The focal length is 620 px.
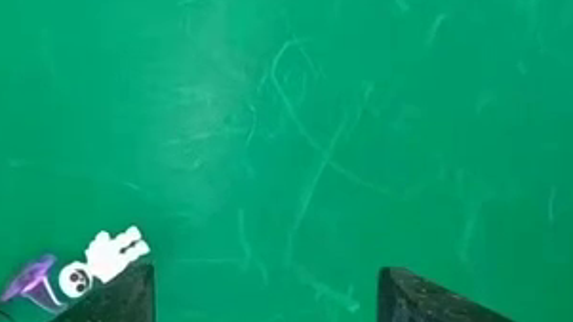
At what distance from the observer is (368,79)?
0.884ft

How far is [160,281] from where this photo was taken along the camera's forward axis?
23.9cm

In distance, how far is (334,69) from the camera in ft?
0.863

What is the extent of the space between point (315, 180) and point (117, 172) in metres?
0.082

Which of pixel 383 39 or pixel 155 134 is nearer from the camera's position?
pixel 155 134

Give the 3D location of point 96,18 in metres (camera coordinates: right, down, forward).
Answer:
(-0.072, -0.054, 0.226)

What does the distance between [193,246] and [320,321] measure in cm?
6.6

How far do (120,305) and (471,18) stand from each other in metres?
0.243

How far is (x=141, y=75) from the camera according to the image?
234 millimetres

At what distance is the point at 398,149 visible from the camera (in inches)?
10.87

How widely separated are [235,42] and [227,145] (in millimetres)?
41

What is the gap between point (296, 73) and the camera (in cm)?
25.7

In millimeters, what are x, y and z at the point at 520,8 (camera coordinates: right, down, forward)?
(105, -69, 297)

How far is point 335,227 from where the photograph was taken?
266mm

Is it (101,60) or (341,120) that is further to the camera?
(341,120)

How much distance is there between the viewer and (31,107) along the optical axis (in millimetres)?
219

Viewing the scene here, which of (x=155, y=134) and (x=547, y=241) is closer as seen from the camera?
(x=155, y=134)
